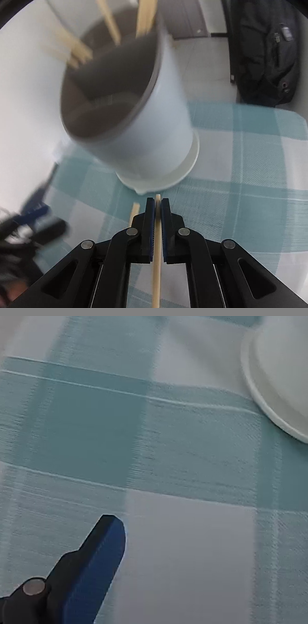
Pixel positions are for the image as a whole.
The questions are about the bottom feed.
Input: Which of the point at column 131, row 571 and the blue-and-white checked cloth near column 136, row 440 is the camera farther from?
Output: That would be the blue-and-white checked cloth near column 136, row 440.
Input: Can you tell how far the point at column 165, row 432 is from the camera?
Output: Close to 18.3 cm.
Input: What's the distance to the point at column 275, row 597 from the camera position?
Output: It's 15.2 cm away.
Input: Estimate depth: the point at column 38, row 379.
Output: Approximately 19.0 cm.
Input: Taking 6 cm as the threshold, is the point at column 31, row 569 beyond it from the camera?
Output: Yes
